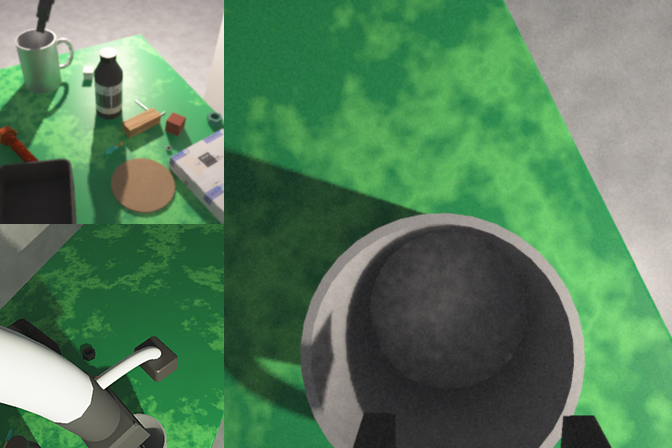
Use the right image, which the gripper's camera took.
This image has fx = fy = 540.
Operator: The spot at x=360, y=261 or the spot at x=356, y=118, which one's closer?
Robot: The spot at x=360, y=261.
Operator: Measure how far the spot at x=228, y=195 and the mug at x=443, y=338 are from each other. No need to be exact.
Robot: Approx. 0.13m.
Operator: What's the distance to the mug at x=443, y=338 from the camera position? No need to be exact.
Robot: Approx. 0.26m.
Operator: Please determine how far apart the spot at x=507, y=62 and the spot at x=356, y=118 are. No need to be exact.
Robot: Approx. 0.08m.
